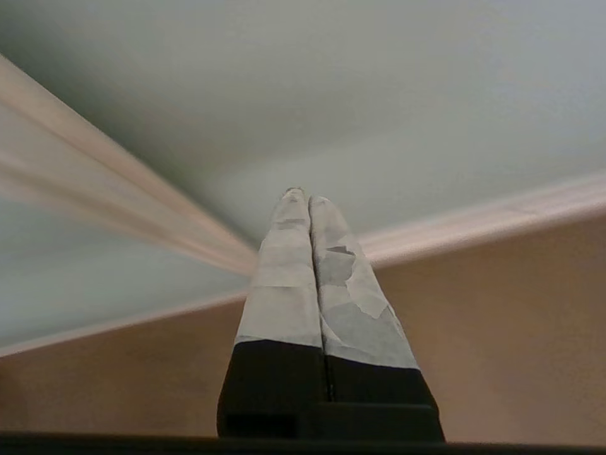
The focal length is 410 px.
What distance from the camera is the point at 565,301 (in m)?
0.87

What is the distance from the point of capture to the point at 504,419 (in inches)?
31.96

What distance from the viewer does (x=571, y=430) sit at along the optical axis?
0.81m

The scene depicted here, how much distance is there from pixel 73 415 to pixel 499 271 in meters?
0.94

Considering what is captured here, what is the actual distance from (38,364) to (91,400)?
14.4cm

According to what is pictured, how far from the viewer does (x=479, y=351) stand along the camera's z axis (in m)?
0.84

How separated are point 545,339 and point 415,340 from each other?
0.839 feet

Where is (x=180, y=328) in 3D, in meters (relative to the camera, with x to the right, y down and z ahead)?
(-0.261, 0.215, 0.841)

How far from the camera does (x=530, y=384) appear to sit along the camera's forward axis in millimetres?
828

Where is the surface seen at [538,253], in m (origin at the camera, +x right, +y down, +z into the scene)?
(0.495, 0.055, 0.896)

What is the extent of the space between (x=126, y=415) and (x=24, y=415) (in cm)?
22.1

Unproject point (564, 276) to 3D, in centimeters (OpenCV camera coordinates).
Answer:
(53.9, 10.2, 88.4)

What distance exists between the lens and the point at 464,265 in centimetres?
88.8

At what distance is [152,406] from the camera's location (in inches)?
31.71

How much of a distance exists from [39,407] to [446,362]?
0.85 meters

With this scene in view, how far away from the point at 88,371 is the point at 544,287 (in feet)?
3.18

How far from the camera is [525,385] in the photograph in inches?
32.57

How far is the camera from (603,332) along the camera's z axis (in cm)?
85.2
